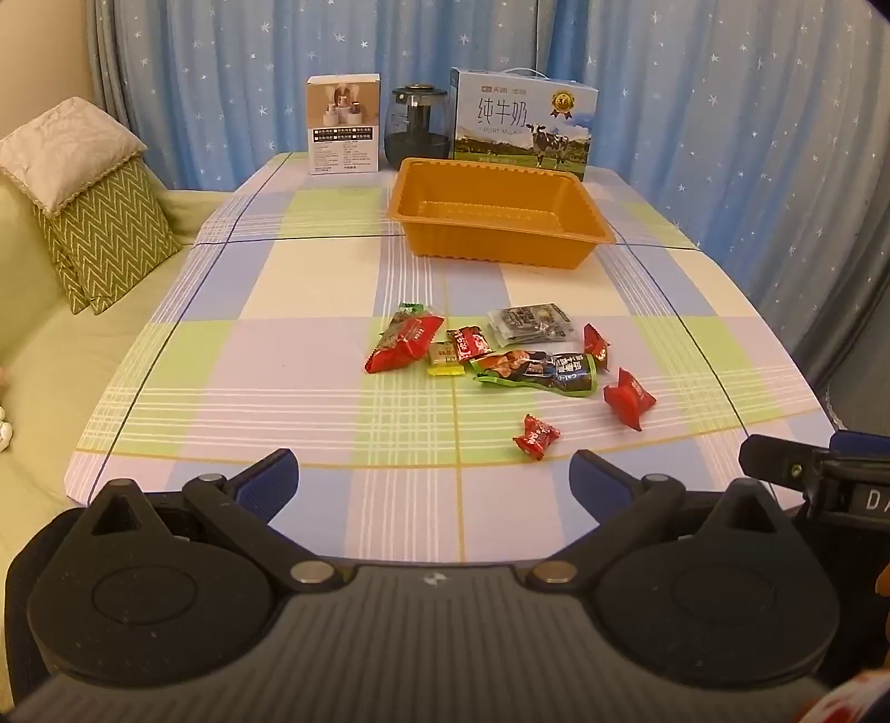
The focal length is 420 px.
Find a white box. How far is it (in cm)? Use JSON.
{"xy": [344, 125], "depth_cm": 66.4}
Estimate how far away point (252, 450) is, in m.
0.297
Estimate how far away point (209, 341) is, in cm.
38.2
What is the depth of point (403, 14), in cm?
75.2
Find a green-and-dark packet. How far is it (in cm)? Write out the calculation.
Position in the image: (537, 373)
Endpoints: (474, 369), (596, 375)
Size in the image = sqrt((596 - 474)**2 + (375 - 369)**2) = 122 px
Real size ~ 10.9 cm
Depth = focal length * real size / size in the image = 420 * 10.9 / 122 = 37.5 cm
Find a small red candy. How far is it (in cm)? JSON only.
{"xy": [535, 437], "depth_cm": 29.9}
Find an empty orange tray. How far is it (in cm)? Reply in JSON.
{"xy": [501, 228], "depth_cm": 44.5}
